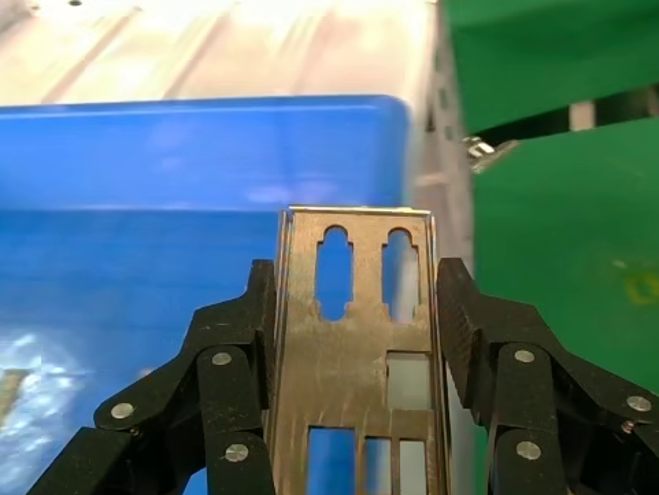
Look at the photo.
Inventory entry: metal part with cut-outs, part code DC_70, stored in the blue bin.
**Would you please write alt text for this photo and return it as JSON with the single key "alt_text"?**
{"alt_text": "Black gripper fingers holding a metal part with cut-outs over a blue bin"}

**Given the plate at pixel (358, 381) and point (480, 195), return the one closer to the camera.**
plate at pixel (358, 381)

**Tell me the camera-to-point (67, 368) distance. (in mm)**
290

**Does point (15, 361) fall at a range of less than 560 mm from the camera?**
yes

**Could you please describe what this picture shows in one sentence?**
A black two-fingered gripper holds a flat metal part with cut-outs above the edge of a blue bin, with a green surface to the right.

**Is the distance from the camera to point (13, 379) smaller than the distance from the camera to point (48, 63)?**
yes

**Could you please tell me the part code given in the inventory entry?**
The part code is DC_70.

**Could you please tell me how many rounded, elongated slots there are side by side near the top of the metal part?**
There are two rounded slots near the top of the metal part.

